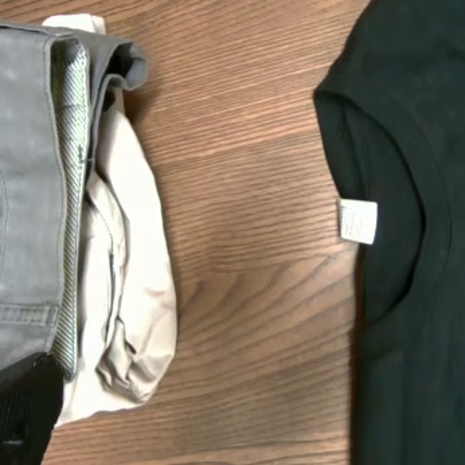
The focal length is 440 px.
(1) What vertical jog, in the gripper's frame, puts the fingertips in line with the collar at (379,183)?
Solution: 3.5 cm down
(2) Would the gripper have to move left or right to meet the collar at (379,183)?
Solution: right
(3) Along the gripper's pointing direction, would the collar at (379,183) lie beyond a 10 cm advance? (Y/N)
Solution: Y
